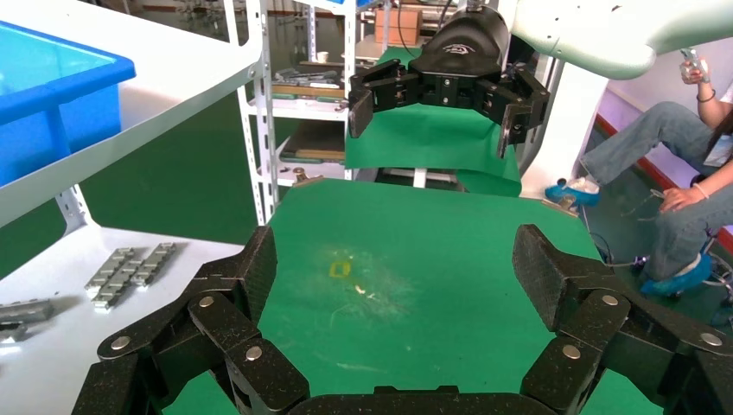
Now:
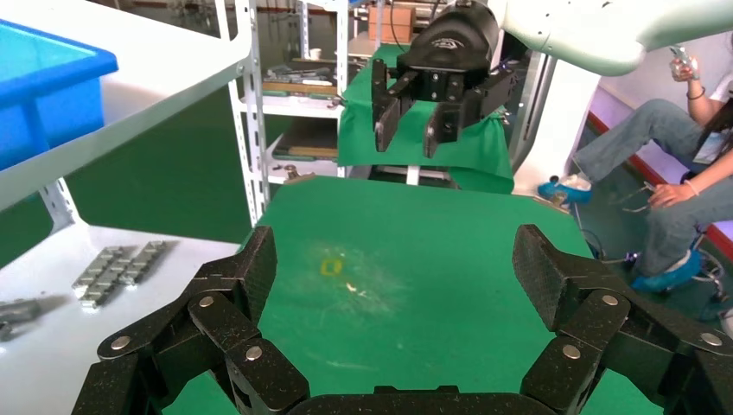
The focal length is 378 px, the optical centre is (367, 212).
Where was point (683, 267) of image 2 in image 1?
[693, 271]
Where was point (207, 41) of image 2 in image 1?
[216, 46]
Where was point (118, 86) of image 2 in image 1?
[135, 91]
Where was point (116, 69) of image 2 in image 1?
[134, 75]
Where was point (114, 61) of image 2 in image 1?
[132, 68]
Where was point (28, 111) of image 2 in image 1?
[51, 117]
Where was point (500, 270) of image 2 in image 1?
[508, 273]
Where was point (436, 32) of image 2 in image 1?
[447, 37]
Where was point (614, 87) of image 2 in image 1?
[622, 90]
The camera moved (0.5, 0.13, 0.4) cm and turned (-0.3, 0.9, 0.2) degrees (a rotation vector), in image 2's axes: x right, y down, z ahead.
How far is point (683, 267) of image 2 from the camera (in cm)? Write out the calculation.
In image 1: (693, 271)
Lens distortion: small
With the camera's turn undone = (693, 271) rotated by (0.3, -0.9, -0.2) degrees = (683, 267)
Shift in x = 683 − 683 = 0 px, too small to triangulate
Estimated depth ≈ 177.9 cm
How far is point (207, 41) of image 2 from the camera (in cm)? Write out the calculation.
In image 1: (216, 46)
Lens distortion: small
With the camera's turn undone = (216, 46) rotated by (0.3, -0.9, -0.2) degrees = (208, 43)
Shift in y = 43 − 41 = 2 px, too small to triangulate
Estimated depth ≈ 58.0 cm
